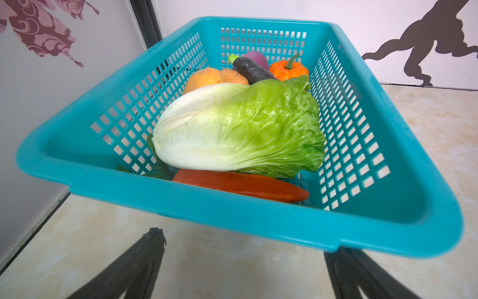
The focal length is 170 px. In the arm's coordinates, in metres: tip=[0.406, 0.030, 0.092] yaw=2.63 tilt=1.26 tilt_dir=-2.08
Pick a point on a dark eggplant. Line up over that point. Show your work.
Dark eggplant: at (254, 73)
Spot straight below the gripper: (240, 238)
Gap right in the image ≈ 0.025 m
Gap up in the image ≈ 0.231 m
Image right, in the arm's axes = (cos(yaw), sin(yaw)) = (cos(2.63), sin(2.63)) = (-0.872, 0.490)
Image up, in the arm's axes = (-sin(yaw), cos(yaw)) = (-0.490, -0.872)
Move = gap right * image right + gap up * image up = 0.025 * (-0.872, 0.490) + 0.231 * (-0.490, -0.872) = (-0.135, -0.189) m
New position = tip + move = (0.406, 0.030) + (-0.135, -0.189) = (0.271, -0.159) m
Length of the move = sqrt((-0.135)^2 + (-0.189)^2) = 0.232 m
Lined up to begin with (within 0.02 m)? 0.232 >= 0.02, so no
